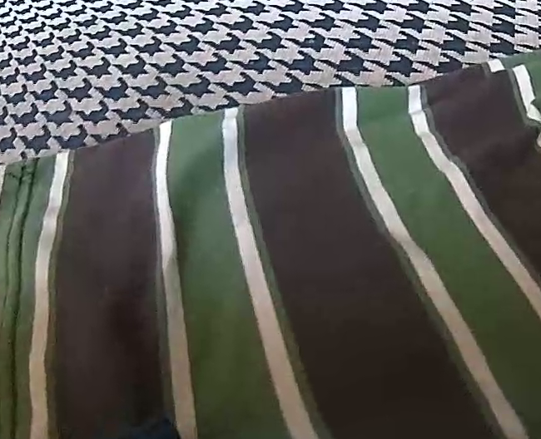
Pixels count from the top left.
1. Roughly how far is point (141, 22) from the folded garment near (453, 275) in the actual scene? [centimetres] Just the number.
29.4
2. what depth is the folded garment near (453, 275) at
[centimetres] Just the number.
18.0
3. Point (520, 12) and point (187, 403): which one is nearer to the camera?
point (187, 403)
